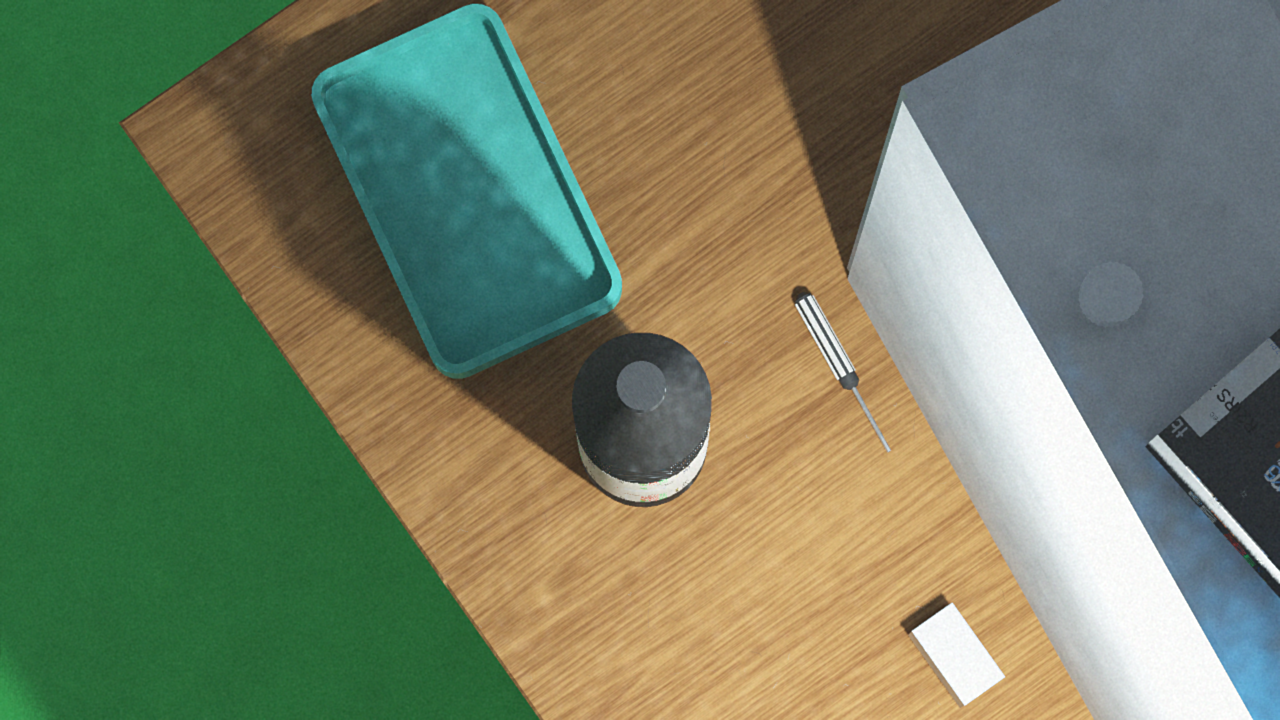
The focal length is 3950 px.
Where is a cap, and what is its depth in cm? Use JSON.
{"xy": [1110, 294], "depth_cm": 207.8}
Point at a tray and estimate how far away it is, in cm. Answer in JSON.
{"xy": [467, 191], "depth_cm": 272.8}
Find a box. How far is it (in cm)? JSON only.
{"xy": [956, 655], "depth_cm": 264.4}
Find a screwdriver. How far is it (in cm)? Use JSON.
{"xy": [832, 351], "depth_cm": 270.2}
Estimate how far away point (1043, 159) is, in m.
2.107
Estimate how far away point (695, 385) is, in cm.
246.0
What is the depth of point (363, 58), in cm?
271.6
